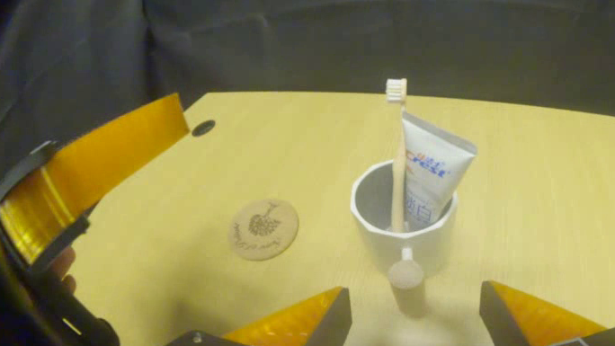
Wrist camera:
Which is nearer in depth, the toothpaste at (429, 171) or the coaster at (265, 229)? -> The toothpaste.
In this image, which is closer: the surface at (584, 136) or the surface at (363, 308)? -> The surface at (363, 308).
what is distance between the coaster at (265, 229) and the desk at (579, 220)
Report lengths in mm. -> About 361 mm.
When you look at this photo, can you tell me which of the two, the surface at (293, 26) or the surface at (551, 243), is positioned farther away from the camera that took it? -> The surface at (293, 26).
